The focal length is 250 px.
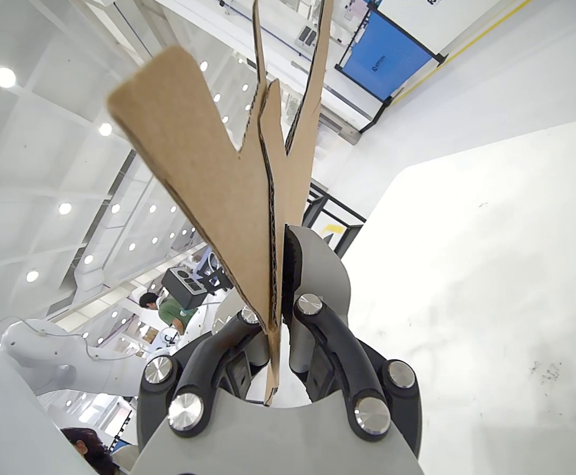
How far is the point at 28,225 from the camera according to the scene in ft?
9.980

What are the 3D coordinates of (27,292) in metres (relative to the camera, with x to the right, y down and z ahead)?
(-3.766, 0.789, 3.433)

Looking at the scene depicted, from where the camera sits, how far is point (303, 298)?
0.090m

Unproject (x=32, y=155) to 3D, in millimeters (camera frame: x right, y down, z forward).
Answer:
(-2908, -936, 2709)

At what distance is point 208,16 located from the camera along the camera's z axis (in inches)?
125.11

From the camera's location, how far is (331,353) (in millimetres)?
75

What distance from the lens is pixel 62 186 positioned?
3.246 metres

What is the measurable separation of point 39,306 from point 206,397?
540.9 centimetres

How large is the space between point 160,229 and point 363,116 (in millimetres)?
4852

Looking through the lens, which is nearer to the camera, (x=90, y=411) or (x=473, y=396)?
(x=473, y=396)

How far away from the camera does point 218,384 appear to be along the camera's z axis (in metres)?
0.068

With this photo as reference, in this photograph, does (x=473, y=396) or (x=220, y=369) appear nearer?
(x=220, y=369)

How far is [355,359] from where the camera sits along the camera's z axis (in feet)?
0.234

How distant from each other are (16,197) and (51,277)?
5.042 ft

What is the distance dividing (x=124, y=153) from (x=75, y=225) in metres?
1.328

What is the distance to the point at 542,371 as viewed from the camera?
0.210 metres

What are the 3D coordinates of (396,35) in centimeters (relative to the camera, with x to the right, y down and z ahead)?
(125.5, -236.7, 282.0)

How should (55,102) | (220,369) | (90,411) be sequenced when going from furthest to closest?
1. (90,411)
2. (55,102)
3. (220,369)

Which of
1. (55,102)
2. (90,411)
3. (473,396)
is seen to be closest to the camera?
(473,396)

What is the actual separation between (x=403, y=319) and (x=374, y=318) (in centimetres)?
7.5

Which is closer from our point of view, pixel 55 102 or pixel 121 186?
pixel 55 102

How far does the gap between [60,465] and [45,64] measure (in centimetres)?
372.3

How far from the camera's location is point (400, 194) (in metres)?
0.668
